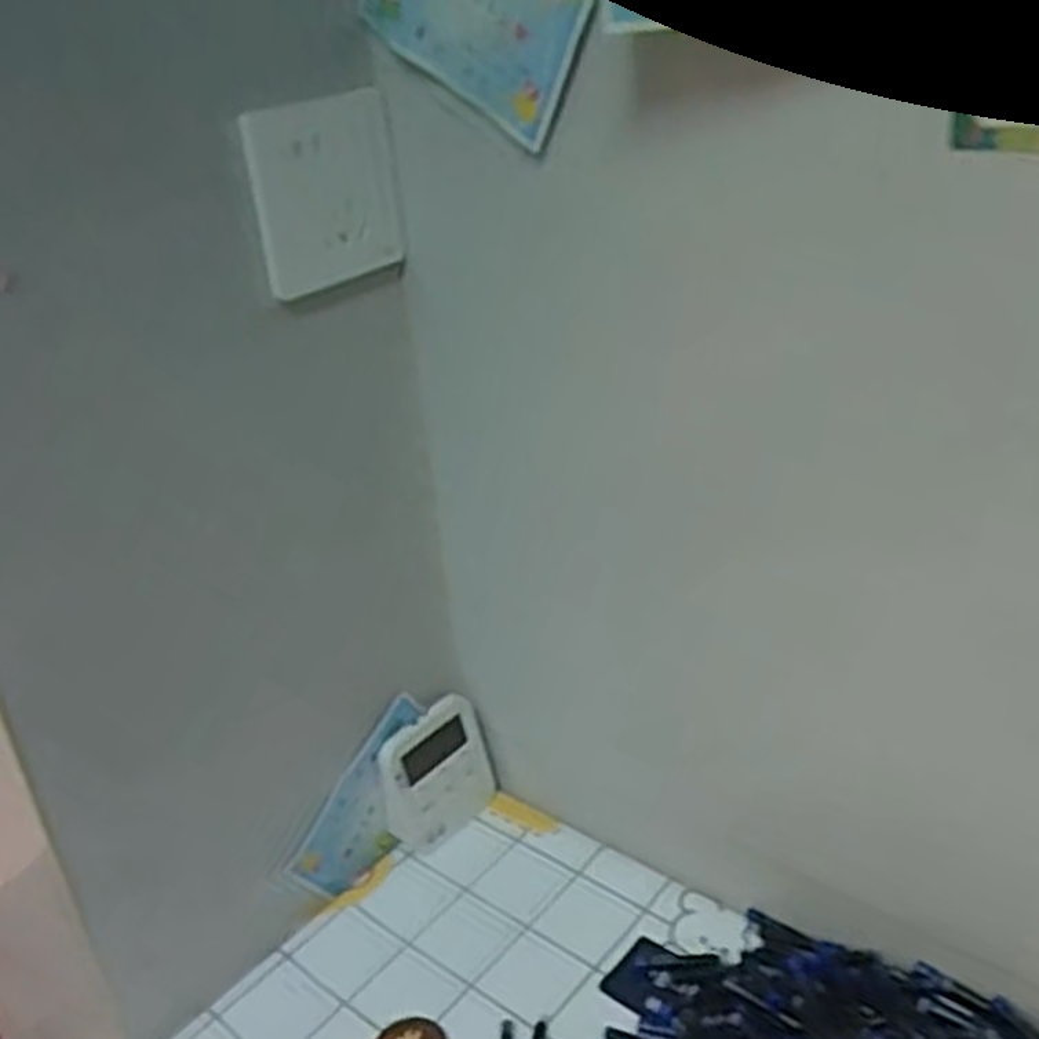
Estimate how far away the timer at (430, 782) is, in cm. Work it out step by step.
Endpoints: (385, 817), (484, 738)
Actual size ≈ 7.9 cm
Size in the image = √((484 - 385)² + (817 - 738)²) = 127 px
Focal length ≈ 1080 px
Depth = focal length × actual size / size in the image = 1080 × 7.9 / 127 = 67.2 cm
